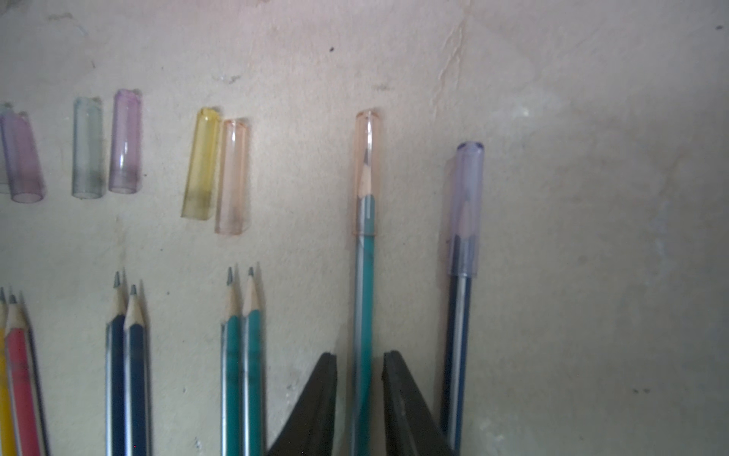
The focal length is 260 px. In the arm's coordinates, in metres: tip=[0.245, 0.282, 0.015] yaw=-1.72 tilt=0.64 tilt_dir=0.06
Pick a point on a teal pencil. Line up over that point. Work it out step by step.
Teal pencil: at (363, 296)
Spot straight below the gripper: (362, 369)
Error right in the picture ≈ 0.000 m
Error up in the picture ≈ 0.025 m
Picture right, in the arm's axes = (cos(yaw), sin(yaw)) = (cos(-1.72), sin(-1.72)) = (-0.149, -0.989)
Picture up, in the arm's axes = (-sin(yaw), cos(yaw)) = (0.989, -0.149)
Move = error right · picture right + error up · picture up = 0.000 · (-0.149, -0.989) + 0.025 · (0.989, -0.149) = (0.025, -0.004) m
Target = tip + move = (0.245, 0.282) + (0.025, -0.004) = (0.270, 0.278) m
Distance to move = √(0.025² + (-0.004)²) = 0.025 m
Lined up to begin with (within 0.02 m)? 0.025 ≥ 0.02, so no
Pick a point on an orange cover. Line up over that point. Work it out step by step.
Orange cover: at (366, 170)
Spot straight below the gripper: (362, 369)
Error right in the picture ≈ 0.001 m
Error up in the picture ≈ 0.075 m
Picture right, in the arm's axes = (cos(yaw), sin(yaw)) = (cos(-1.72), sin(-1.72)) = (-0.149, -0.989)
Picture up, in the arm's axes = (-sin(yaw), cos(yaw)) = (0.989, -0.149)
Move = error right · picture right + error up · picture up = 0.001 · (-0.149, -0.989) + 0.075 · (0.989, -0.149) = (0.074, -0.012) m
Target = tip + move = (0.245, 0.282) + (0.074, -0.012) = (0.319, 0.270) m
Distance to move = √(0.074² + (-0.012)²) = 0.075 m
Lined up to begin with (within 0.02 m)? 0.075 ≥ 0.02, so no
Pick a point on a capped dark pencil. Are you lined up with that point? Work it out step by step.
Capped dark pencil: at (457, 336)
Spot straight below the gripper: (362, 369)
Error right in the picture ≈ 0.036 m
Error up in the picture ≈ 0.012 m
Picture right, in the arm's axes = (cos(yaw), sin(yaw)) = (cos(-1.72), sin(-1.72)) = (-0.149, -0.989)
Picture up, in the arm's axes = (-sin(yaw), cos(yaw)) = (0.989, -0.149)
Move = error right · picture right + error up · picture up = 0.036 · (-0.149, -0.989) + 0.012 · (0.989, -0.149) = (0.007, -0.037) m
Target = tip + move = (0.245, 0.282) + (0.007, -0.037) = (0.252, 0.245) m
Distance to move = √(0.007² + (-0.037)²) = 0.038 m
Lined up (within 0.02 m)? 0.038 ≥ 0.02, so no
